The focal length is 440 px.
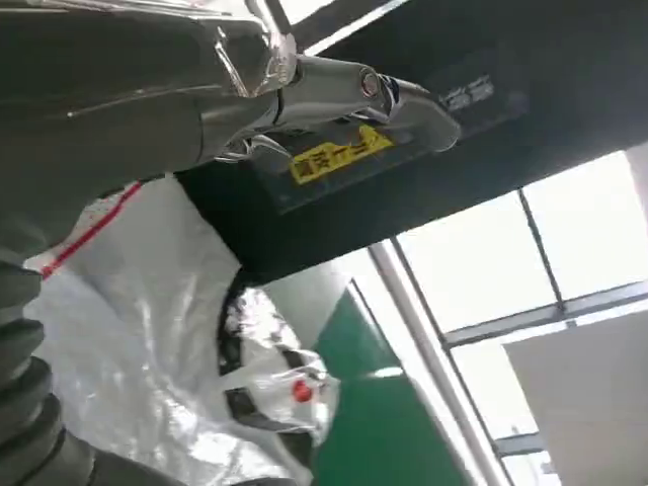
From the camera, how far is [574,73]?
0.888 feet

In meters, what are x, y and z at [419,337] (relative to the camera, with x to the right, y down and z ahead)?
(0.805, 0.796, 3.597)

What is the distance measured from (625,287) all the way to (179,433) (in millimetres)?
3233

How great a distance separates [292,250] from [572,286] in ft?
10.031

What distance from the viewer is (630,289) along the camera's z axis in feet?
8.980

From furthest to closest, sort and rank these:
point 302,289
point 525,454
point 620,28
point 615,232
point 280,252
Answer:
point 525,454 > point 615,232 > point 302,289 > point 280,252 > point 620,28

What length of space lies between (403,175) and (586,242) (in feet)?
9.565

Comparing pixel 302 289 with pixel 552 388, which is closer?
pixel 302 289

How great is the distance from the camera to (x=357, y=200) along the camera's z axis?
0.355 metres

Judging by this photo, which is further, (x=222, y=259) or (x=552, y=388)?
(x=552, y=388)

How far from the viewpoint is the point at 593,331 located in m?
2.939

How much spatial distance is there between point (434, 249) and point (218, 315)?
2925 mm

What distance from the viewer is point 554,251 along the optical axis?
2.829m

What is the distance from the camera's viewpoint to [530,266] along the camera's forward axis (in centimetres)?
296.0

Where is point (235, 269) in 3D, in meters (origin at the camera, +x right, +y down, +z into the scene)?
(-0.085, 0.026, 0.423)

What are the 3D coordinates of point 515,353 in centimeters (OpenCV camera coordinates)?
(147.2, 85.2, 322.9)

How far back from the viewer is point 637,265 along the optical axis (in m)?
2.684

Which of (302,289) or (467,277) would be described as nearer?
(302,289)

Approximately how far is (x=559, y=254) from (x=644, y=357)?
3.214 ft

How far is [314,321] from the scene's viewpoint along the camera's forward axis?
657 millimetres

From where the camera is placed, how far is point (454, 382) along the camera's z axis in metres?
3.655

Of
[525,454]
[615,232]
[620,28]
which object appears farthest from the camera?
[525,454]
